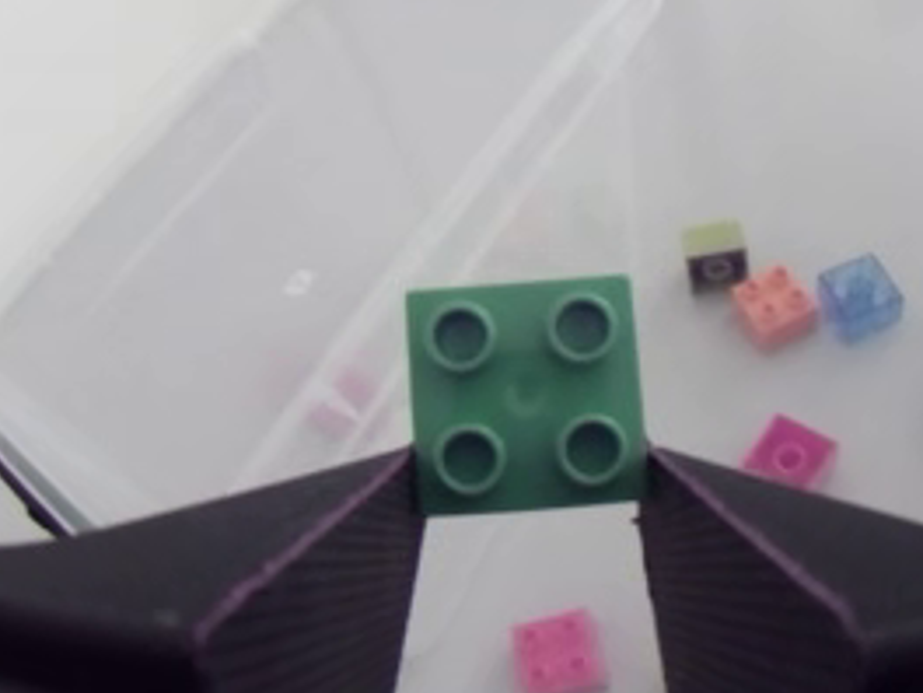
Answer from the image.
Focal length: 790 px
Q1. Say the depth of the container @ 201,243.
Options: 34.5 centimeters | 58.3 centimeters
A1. 34.5 centimeters

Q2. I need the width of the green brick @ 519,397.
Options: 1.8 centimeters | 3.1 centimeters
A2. 3.1 centimeters

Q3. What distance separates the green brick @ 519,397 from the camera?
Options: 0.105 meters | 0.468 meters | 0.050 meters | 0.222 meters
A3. 0.105 meters

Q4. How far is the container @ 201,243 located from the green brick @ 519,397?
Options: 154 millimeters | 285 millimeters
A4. 285 millimeters

